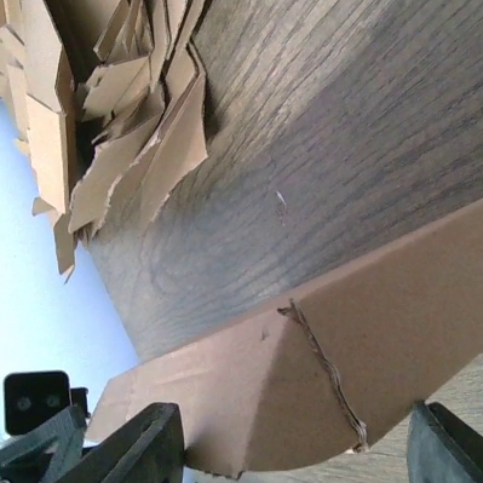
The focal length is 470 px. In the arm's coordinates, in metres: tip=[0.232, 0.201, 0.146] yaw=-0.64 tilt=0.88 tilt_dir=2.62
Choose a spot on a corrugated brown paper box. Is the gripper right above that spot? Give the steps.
Corrugated brown paper box: pixel (394, 321)
Spot straight below the gripper: (296, 430)
Gap right in the image ≈ 0.002 m
Gap up in the image ≈ 0.016 m
Image right, in the arm's axes = (cos(yaw), sin(yaw)) = (cos(-0.64), sin(-0.64)) = (0.802, -0.597)
Image up, in the arm's axes = (-sin(yaw), cos(yaw)) = (0.597, 0.802)
Move = gap right · image right + gap up · image up = 0.002 · (0.802, -0.597) + 0.016 · (0.597, 0.802) = (0.011, 0.012) m
Target = tip + move = (0.232, 0.201) + (0.011, 0.012) = (0.243, 0.213) m
Distance to move = √(0.011² + 0.012²) = 0.016 m
Lined up (within 0.02 m)? 0.016 < 0.02, so yes
